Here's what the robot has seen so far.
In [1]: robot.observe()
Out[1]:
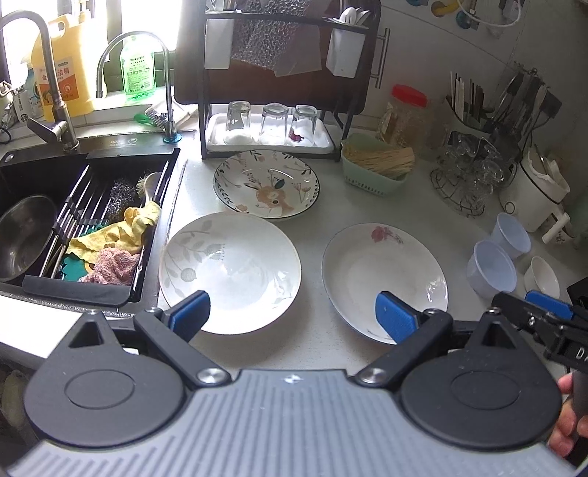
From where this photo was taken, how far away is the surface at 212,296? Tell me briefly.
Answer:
35.0 centimetres from the camera.
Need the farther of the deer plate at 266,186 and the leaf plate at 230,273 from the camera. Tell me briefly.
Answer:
The deer plate is the more distant one.
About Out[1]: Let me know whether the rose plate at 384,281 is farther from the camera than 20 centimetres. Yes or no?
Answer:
yes
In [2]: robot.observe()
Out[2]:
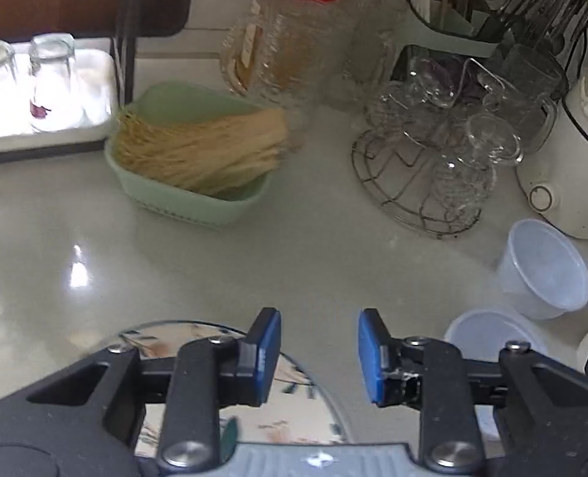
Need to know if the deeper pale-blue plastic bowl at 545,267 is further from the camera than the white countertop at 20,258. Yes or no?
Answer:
yes
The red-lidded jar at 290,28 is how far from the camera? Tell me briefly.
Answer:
Approximately 39.8 centimetres.
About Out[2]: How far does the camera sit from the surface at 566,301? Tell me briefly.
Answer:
About 43.0 centimetres from the camera.
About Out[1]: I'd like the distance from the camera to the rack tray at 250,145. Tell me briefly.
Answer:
54.5 centimetres or so.
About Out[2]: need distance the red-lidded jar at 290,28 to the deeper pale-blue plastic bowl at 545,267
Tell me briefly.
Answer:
Roughly 39.1 centimetres.
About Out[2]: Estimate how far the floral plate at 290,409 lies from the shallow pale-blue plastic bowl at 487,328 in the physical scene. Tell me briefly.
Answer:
Somewhere around 19.7 centimetres.
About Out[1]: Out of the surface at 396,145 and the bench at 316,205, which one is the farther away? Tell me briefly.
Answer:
The surface at 396,145 is deeper.
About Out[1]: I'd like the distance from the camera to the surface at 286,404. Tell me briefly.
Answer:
It's 5.0 centimetres away.
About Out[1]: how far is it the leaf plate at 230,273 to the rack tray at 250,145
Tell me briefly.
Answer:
Around 29.1 centimetres.
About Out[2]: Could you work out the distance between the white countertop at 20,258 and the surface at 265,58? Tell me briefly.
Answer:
I get 28.5 centimetres.
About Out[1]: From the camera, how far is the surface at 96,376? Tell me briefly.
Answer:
4.8 centimetres, roughly.
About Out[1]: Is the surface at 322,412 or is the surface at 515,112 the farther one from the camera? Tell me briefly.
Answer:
The surface at 515,112 is further.
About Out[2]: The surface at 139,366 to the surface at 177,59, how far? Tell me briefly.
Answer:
53.2 centimetres
